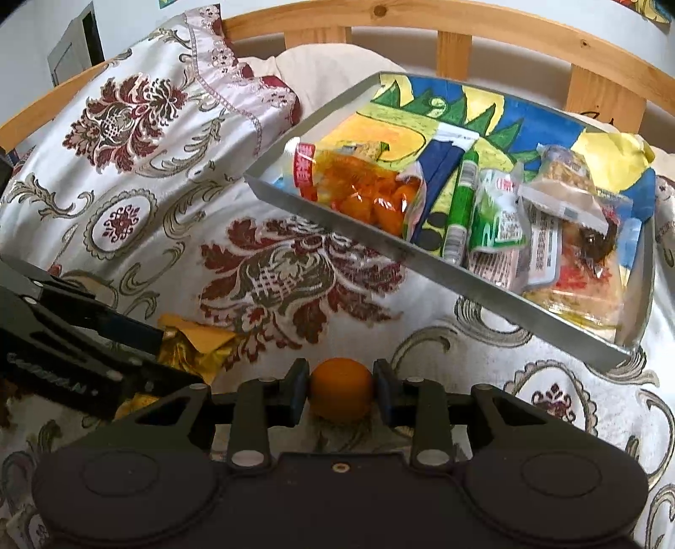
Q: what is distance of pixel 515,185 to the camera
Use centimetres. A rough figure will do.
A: Close to 19 centimetres.
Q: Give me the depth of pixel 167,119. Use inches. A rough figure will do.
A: I'd say 14 inches.
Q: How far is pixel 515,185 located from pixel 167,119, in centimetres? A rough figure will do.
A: I'd say 43 centimetres.
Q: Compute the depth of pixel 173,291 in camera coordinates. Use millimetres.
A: About 230 millimetres from the camera.
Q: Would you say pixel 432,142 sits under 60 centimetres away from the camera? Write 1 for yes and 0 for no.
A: 1
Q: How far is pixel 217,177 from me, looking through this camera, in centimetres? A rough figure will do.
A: Its depth is about 31 centimetres.
